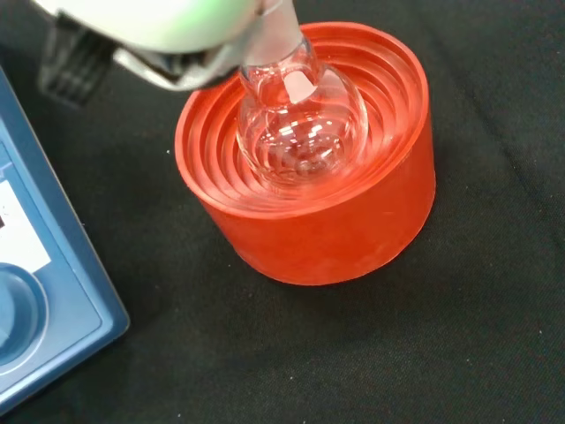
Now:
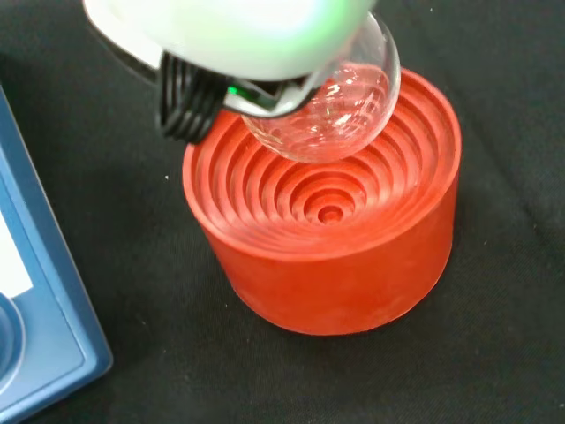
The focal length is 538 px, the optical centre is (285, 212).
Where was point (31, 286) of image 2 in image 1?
[49, 261]
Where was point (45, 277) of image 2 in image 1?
[61, 252]
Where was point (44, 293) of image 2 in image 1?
[61, 266]
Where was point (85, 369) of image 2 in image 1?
[103, 330]
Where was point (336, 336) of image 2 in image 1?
[330, 285]
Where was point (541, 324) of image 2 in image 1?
[520, 259]
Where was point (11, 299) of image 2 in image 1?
[32, 274]
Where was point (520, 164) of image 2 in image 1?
[500, 109]
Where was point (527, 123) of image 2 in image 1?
[507, 68]
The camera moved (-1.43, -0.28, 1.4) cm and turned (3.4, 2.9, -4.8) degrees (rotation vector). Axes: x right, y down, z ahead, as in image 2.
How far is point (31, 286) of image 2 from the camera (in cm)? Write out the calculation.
Match in image 1: (49, 261)
Lens distortion: small
With the camera's turn undone = (49, 261) rotated by (-3.4, -2.9, 4.8) degrees = (9, 273)
Shift in x = 9 - 31 = -22 px
Pixels from centre = 9 - 285 = -276 px
Depth = (focal length * move right - pixels from centre * move ahead) / shift = (538 * (-1.43) - (-276) * 1.4) / (-22) = (-769.34 - (-386.4)) / (-22) = -382.94 / (-22) = 17.4 cm
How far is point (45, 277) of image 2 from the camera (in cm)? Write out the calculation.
Match in image 1: (61, 252)
Lens distortion: small
With the camera's turn undone = (61, 252) rotated by (-3.4, -2.9, 4.8) degrees = (23, 265)
Shift in x = 23 - 45 = -22 px
Pixels from centre = 23 - 285 = -262 px
Depth = (focal length * move right - pixels from centre * move ahead) / shift = (538 * (-1.43) - (-262) * 1.4) / (-22) = (-769.34 - (-366.8)) / (-22) = -402.54 / (-22) = 18.3 cm
